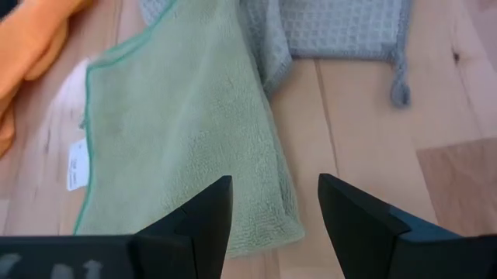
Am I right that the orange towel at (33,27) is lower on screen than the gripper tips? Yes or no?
No
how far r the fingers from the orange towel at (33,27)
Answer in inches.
14.6 in
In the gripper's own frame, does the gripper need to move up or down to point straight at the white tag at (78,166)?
Down
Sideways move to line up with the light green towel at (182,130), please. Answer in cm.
6.0 cm to the left
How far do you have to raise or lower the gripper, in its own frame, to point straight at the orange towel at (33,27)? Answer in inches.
3.3 in up
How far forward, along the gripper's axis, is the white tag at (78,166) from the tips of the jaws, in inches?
5.1 in
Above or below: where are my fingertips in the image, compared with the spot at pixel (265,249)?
Above
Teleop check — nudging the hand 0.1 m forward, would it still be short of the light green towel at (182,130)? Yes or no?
No
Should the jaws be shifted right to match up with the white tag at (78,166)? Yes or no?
No
